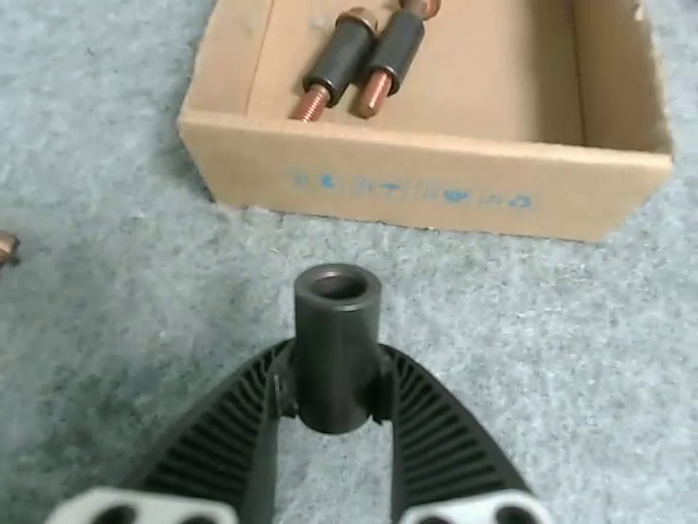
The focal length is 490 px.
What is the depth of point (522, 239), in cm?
19.0
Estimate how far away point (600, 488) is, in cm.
15.4
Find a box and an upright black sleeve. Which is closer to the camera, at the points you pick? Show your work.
Box: pixel (426, 181), depth ~ 16.3 cm
Upright black sleeve: pixel (335, 326), depth ~ 10.3 cm
Depths: 10.3 < 16.3
Answer: upright black sleeve
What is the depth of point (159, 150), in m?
0.207
